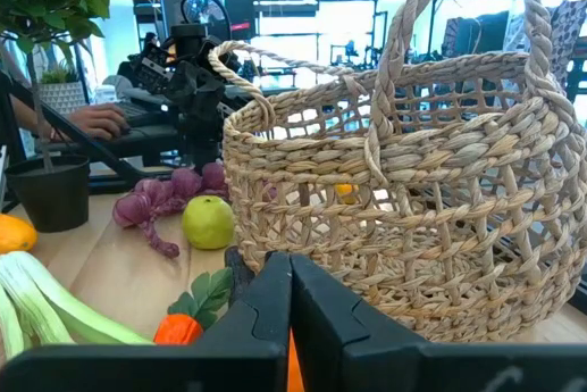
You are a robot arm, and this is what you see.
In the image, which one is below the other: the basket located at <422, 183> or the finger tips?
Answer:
the finger tips
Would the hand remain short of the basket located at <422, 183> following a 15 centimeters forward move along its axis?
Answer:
no
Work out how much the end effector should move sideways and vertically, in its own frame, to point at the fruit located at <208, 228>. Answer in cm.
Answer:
7.4 centimeters to the left; 14.9 centimeters down
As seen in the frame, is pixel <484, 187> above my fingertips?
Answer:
yes
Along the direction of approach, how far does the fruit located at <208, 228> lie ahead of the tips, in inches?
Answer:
13.9 inches
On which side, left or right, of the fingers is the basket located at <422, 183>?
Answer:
right
